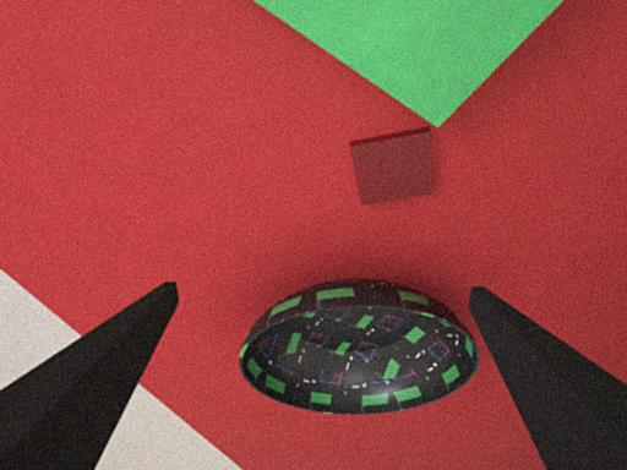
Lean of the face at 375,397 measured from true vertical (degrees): 20
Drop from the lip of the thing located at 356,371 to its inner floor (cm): 6.2
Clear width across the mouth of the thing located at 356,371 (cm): 24.0
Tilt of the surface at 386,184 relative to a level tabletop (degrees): 0
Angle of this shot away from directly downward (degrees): 46
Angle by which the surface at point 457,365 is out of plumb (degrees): 20
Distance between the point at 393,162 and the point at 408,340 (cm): 26.6
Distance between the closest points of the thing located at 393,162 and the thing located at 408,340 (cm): 7.1
